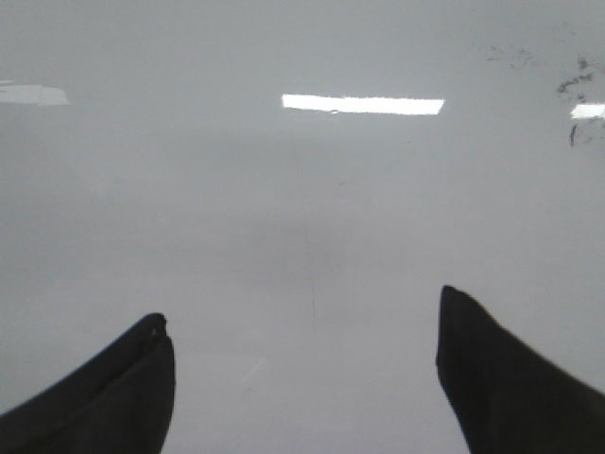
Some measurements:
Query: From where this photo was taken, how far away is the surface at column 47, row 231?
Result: Approximately 343 mm
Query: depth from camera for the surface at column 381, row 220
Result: Approximately 324 mm
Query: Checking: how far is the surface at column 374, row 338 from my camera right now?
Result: Approximately 330 mm
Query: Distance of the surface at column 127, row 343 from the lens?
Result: Approximately 96 mm
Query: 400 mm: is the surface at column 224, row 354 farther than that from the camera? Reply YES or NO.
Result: NO
